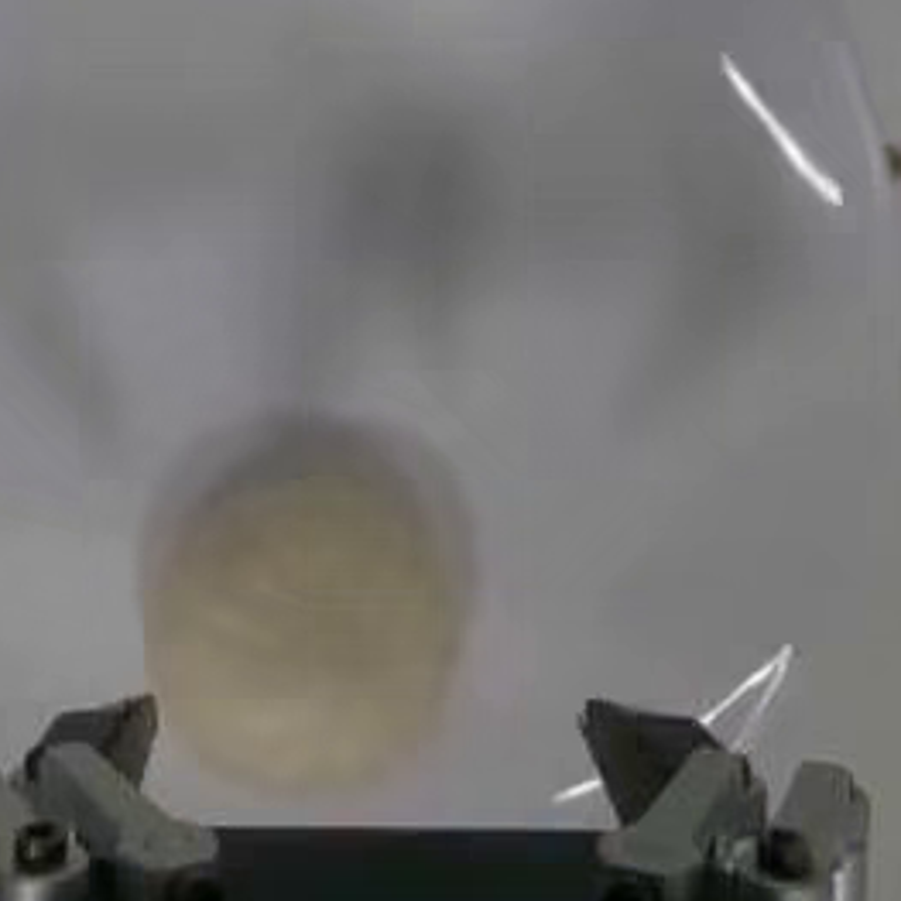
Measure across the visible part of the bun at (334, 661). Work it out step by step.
Real size ≈ 9.1 cm
Endpoints: (211, 486), (404, 761)
Apparent size = √((404 - 211)² + (761 - 486)²) = 336 px
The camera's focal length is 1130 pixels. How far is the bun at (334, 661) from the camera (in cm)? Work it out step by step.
Distance = focal length × real size / apparent size = 1130 × 9.1 / 336 = 30.6 cm
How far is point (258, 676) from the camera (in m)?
0.295
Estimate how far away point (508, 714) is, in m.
0.308
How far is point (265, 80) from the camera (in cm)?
28.1
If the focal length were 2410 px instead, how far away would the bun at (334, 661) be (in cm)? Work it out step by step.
Distance = focal length × real size / apparent size = 2410 × 9.1 / 336 = 65.3 cm
